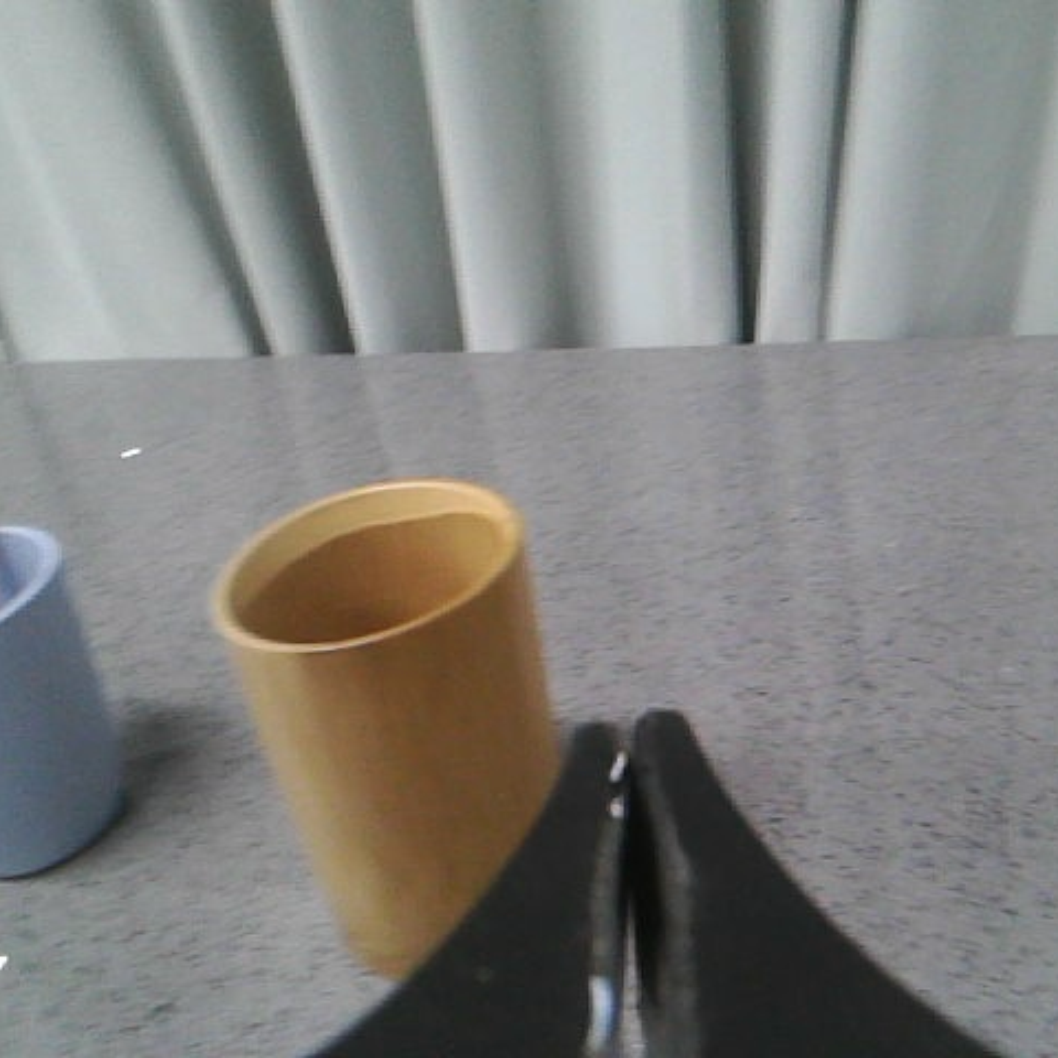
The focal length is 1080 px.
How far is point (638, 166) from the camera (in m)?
0.661
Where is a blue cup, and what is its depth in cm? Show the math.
Position in the image: (12, 706)
Edges: (24, 527), (24, 876)
Apparent size = 876 − 527 = 349 px
Real size ≈ 12.0 cm
Depth = focal length × real size ÷ apparent size = 1080 × 12.0 ÷ 349 = 37.1 cm
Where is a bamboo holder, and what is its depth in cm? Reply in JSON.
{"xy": [393, 706], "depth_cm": 27.0}
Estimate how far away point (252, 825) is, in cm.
39.0
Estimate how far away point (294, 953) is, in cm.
34.1
